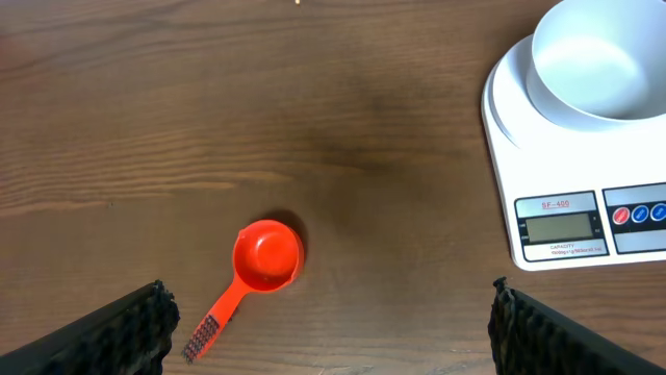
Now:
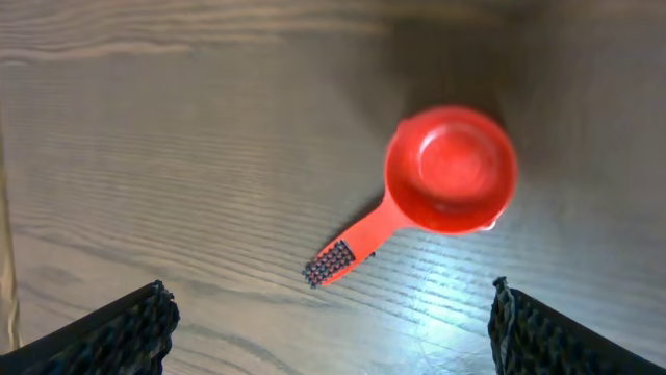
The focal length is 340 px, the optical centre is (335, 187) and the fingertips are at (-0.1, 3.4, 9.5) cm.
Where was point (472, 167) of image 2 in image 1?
[283, 255]
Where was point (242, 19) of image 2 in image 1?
[147, 184]
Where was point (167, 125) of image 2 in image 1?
[76, 258]
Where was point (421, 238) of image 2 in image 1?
[263, 305]
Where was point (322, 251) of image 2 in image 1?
[196, 329]
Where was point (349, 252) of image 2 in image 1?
[214, 322]
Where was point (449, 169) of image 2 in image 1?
[271, 257]
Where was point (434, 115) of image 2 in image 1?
[258, 226]
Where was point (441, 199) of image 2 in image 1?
[268, 274]
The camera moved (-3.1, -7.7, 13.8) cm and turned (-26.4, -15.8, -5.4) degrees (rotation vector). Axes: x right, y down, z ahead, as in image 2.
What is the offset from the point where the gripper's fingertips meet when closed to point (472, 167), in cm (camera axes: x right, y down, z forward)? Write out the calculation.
Same point in image 1: (283, 255)
Lens distortion: small
Corrected for the turn = (283, 255) rotated by (26.4, 15.8, 5.4) degrees = (380, 94)
Parallax in x = 380 − 472 = -92 px
Pixels from centre = 380 − 335 = 45 px
Depth = (focal length × move right − pixels from centre × move ahead) / parallax = (340 × (-3.1) − 45 × 13.8) / (-92) = (-1054 − 621) / (-92) = -1675 / (-92) = 18.2 cm
Right of the camera = (x − centre x) × depth / focal length = (472 − 335) × 18.2 / 340 = 7.3 cm
Down from the camera = (y − centre y) × depth / focal length = (167 − 187) × 18.2 / 340 = -1.1 cm
From the fingertips = (right, down, depth) − fingertips = (7.3, -1.1, 18.2) − (-0.1, 3.4, 9.5) = (7.4, -4.5, 8.7) cm
Between the fingers? no
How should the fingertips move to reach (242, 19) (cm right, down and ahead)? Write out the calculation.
Same point in image 1: (147, 184)
Lens distortion: small, but the parallax is too slight for a reliable depth
Depth ≈ 23.9 cm
Right of the camera ≈ -6.6 cm
Down from the camera ≈ -12.0 cm
From the fingertips = (right, down, depth) − fingertips = (-6.6, -12.0, 23.9) − (-0.1, 3.4, 9.5) = (-6.5, -15.4, 14.4) cm
Between the fingers? no
